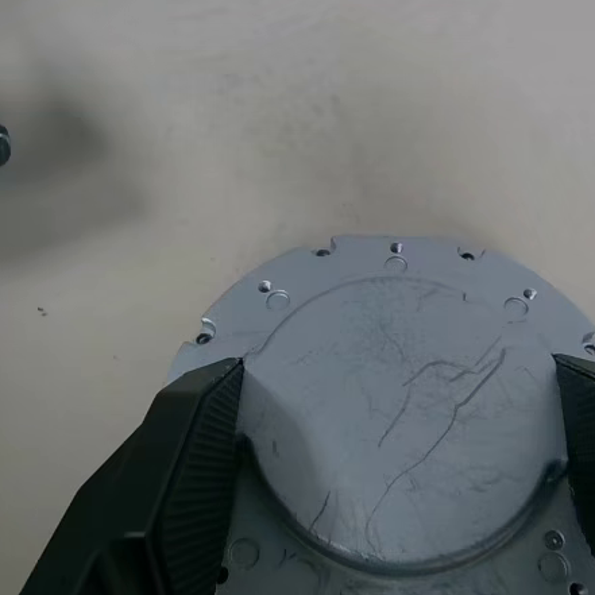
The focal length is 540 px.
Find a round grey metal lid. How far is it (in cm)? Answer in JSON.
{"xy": [401, 416], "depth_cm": 9.1}
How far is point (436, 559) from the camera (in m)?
0.081
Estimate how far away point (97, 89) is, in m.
0.187
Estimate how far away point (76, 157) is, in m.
0.172
